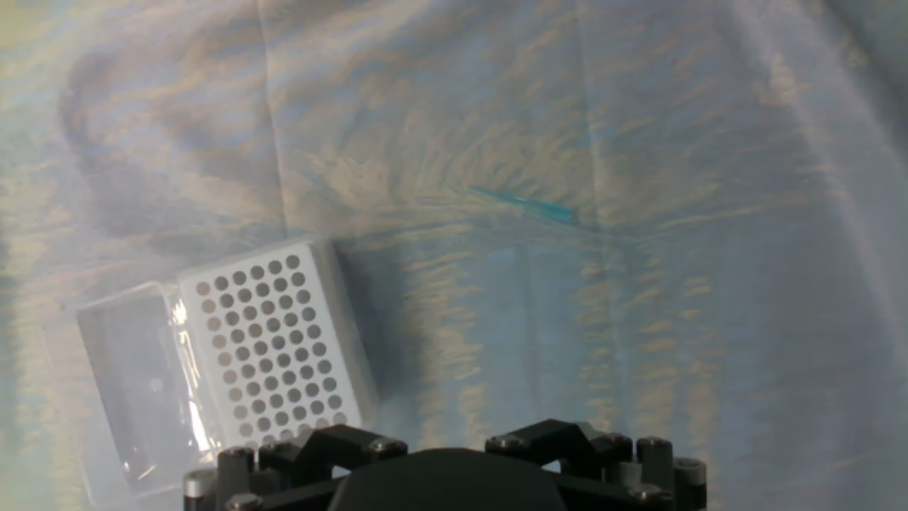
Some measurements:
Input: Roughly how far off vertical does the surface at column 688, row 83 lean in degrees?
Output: 90
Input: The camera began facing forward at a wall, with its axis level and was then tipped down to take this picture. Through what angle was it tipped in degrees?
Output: 89
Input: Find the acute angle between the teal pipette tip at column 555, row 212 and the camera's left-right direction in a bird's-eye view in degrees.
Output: 18
